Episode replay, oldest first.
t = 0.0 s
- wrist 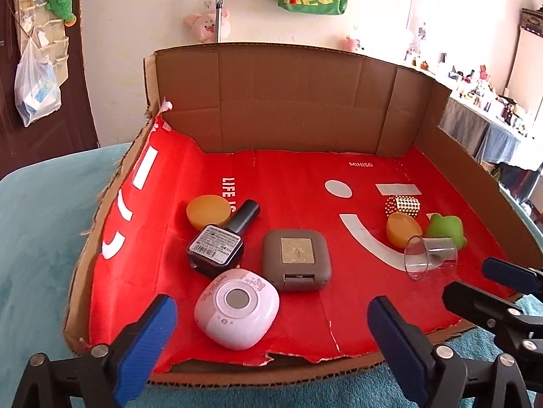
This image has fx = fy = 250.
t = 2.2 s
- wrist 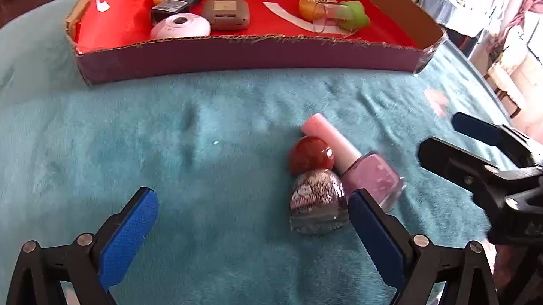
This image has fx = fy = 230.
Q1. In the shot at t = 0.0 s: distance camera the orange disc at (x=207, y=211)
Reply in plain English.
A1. Relative to the camera, the orange disc at (x=207, y=211) sits at a depth of 204 millimetres.

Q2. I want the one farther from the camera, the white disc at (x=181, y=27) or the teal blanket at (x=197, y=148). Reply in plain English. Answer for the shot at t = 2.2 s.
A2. Of the white disc at (x=181, y=27) and the teal blanket at (x=197, y=148), the camera is farther from the white disc.

